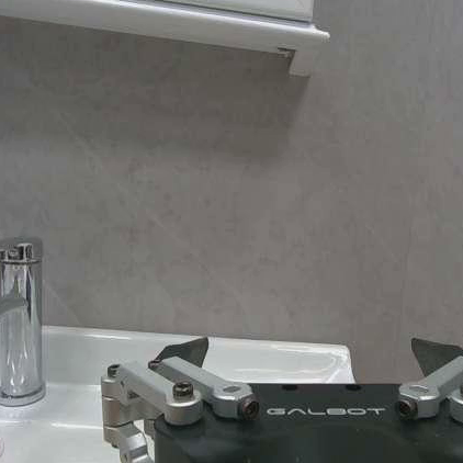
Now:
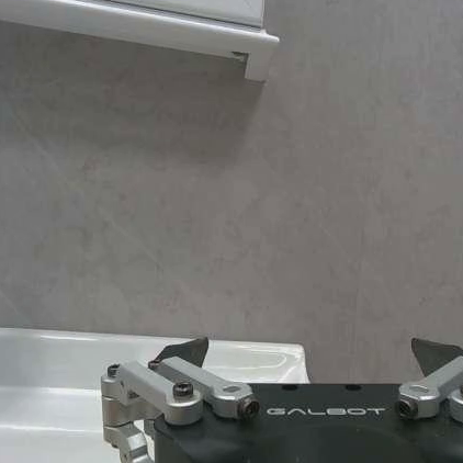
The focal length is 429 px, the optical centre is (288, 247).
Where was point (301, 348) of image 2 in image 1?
[345, 349]
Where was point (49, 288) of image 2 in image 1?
[98, 287]
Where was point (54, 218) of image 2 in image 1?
[101, 219]
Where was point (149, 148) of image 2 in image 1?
[194, 148]
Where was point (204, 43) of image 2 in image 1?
[251, 40]
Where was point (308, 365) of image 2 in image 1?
[354, 367]
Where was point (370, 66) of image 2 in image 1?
[419, 57]
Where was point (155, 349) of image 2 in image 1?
hidden
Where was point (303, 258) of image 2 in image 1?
[348, 257]
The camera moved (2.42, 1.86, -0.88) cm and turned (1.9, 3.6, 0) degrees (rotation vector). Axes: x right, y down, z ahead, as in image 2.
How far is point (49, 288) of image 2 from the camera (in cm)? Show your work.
Same point in image 1: (98, 287)
Lens distortion: small
Without the rotation = (98, 287) rotated by (-1.9, -3.6, 0) degrees = (64, 303)
Disparity in x = 64 - 49 = 15 px
Pixels from centre = 64 - 288 = -224 px
Depth = (focal length · move right - pixels from centre · move ahead) / disparity = (429 · 2.42 - (-224) · (-0.88)) / 15 = (1038.18 - 197.12) / 15 = 841.06 / 15 = 56.1 cm
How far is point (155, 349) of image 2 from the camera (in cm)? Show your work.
Same point in image 1: hidden, so can't triangulate
Depth by eye ≈ 56.2 cm
